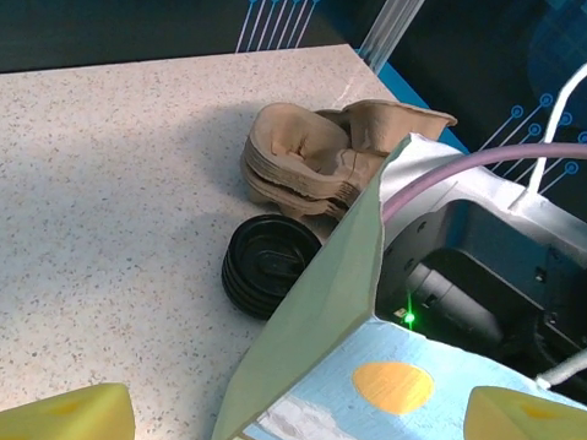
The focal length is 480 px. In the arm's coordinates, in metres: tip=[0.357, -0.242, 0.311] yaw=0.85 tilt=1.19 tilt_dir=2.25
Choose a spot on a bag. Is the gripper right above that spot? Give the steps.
Bag: pixel (338, 432)
Spot straight below the gripper: below the picture
Offset right in the picture ≈ 0.064 m
Offset up in the picture ≈ 0.033 m
Picture right, in the arm's axes = (cos(yaw), sin(yaw)) = (cos(0.85), sin(0.85)) = (0.660, 0.751)
Picture up, in the arm's axes = (-sin(yaw), cos(yaw)) = (-0.751, 0.660)
Move = offset right * picture right + offset up * picture up = 0.064 * (0.660, 0.751) + 0.033 * (-0.751, 0.660) = (0.017, 0.070) m
Goal = tip + move = (0.357, -0.242) + (0.017, 0.070) = (0.374, -0.172) m
Length of the move = sqrt(0.017^2 + 0.070^2) = 0.072 m
Lined up (within 0.02 m)? 0.072 >= 0.02, so no
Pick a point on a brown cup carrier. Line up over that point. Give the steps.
Brown cup carrier: pixel (282, 168)
Spot straight below the gripper: below the picture
Offset right in the picture ≈ 0.066 m
Offset up in the picture ≈ 0.295 m
Picture right, in the arm's axes = (cos(yaw), sin(yaw)) = (cos(0.85), sin(0.85)) = (0.660, 0.751)
Picture up, in the arm's axes = (-sin(yaw), cos(yaw)) = (-0.751, 0.660)
Move = offset right * picture right + offset up * picture up = 0.066 * (0.660, 0.751) + 0.295 * (-0.751, 0.660) = (-0.178, 0.244) m
Goal = tip + move = (0.357, -0.242) + (-0.178, 0.244) = (0.179, 0.002) m
Length of the move = sqrt((-0.178)^2 + 0.244^2) = 0.302 m
Lined up already (within 0.02 m)? 0.302 >= 0.02, so no
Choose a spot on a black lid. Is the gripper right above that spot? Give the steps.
Black lid: pixel (271, 250)
Spot straight below the gripper: below the picture
Offset right in the picture ≈ 0.075 m
Offset up in the picture ≈ 0.235 m
Picture right, in the arm's axes = (cos(yaw), sin(yaw)) = (cos(0.85), sin(0.85)) = (0.660, 0.751)
Picture up, in the arm's axes = (-sin(yaw), cos(yaw)) = (-0.751, 0.660)
Move = offset right * picture right + offset up * picture up = 0.075 * (0.660, 0.751) + 0.235 * (-0.751, 0.660) = (-0.127, 0.211) m
Goal = tip + move = (0.357, -0.242) + (-0.127, 0.211) = (0.230, -0.031) m
Length of the move = sqrt((-0.127)^2 + 0.211^2) = 0.246 m
Lined up (within 0.02 m)? 0.246 >= 0.02, so no
